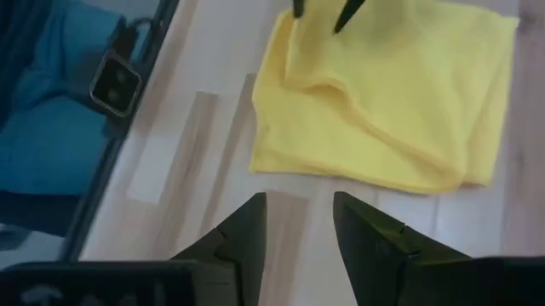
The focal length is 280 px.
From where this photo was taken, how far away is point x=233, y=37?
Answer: 0.276 metres or so.
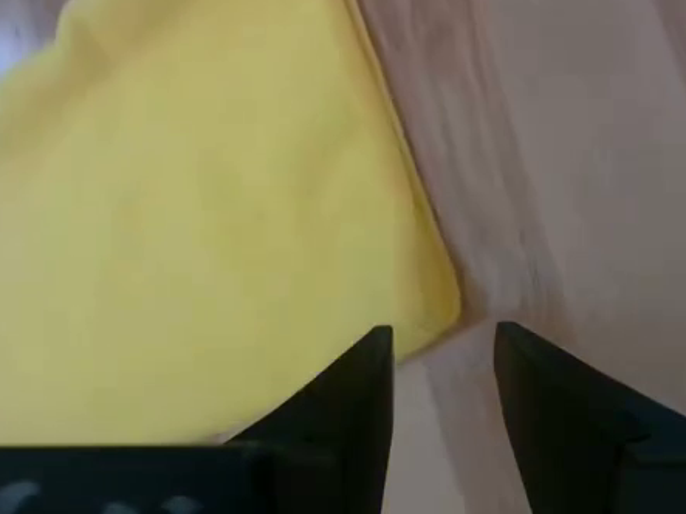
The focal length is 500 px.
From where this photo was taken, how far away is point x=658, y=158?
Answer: 0.122 metres or so.
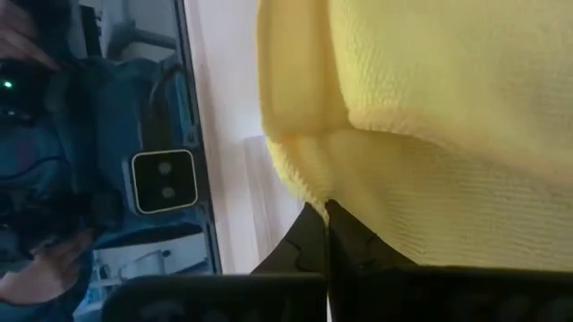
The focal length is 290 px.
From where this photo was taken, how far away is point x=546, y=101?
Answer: 0.082 metres or so.
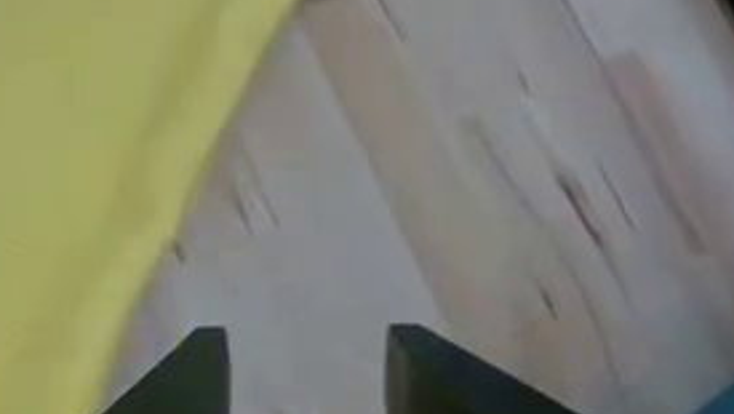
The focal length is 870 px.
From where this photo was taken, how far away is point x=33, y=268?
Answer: 0.252 metres or so.
